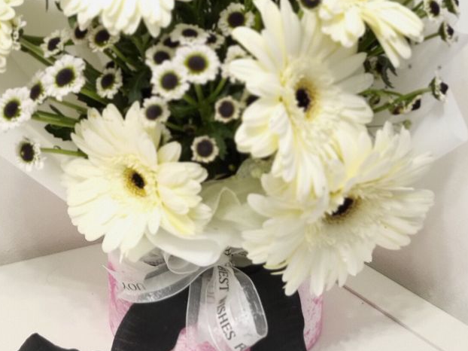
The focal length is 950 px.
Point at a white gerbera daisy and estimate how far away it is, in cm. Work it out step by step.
Pixel: (297, 94)
Edge pixels: (283, 1), (309, 193)
Apparent size = √((309 − 283)² + (193 − 1)²) = 194 px
Physical size ≈ 9.7 cm
Depth = focal length × physical size / apparent size = 950 × 9.7 / 194 = 47.5 cm
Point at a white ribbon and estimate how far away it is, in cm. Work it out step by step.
Pixel: (207, 302)
Edge pixels: (114, 260), (266, 326)
Apparent size = √((266 − 114)² + (326 − 260)²) = 166 px
Physical size ≈ 9.8 cm
Depth = focal length × physical size / apparent size = 950 × 9.8 / 166 = 56.1 cm
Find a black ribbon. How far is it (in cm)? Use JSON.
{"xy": [162, 337], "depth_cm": 57.3}
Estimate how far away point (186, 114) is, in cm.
51.3
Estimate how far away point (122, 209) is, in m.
0.514
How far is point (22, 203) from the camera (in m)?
0.727
